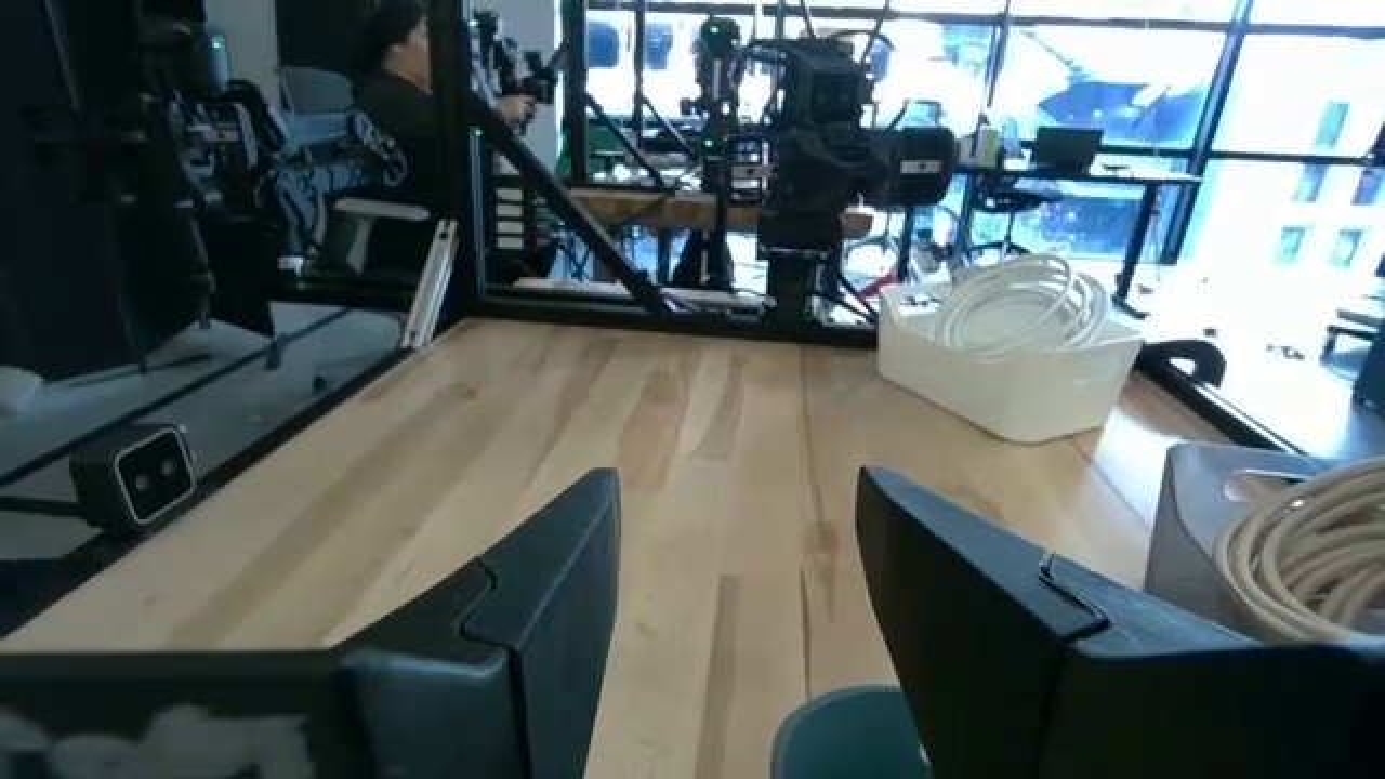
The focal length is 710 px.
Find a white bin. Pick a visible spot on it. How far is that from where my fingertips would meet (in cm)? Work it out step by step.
Where the fingertips would meet: at (758, 510), depth ≈ 10.9 cm
White bin: at (1011, 345), depth ≈ 56.7 cm
Forward = object depth - fingertip depth = 56.7 - 10.9 = 45.8 cm
Right of the fingertips ≈ 24.8 cm
Down from the fingertips ≈ -5.4 cm
Distance = √(forward² + right² + down²) = √(45.8² + 24.8² + (-5.4)²) = 52.4 cm
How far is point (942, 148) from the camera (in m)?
0.575
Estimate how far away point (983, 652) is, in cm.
7.7
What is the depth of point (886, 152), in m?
0.569
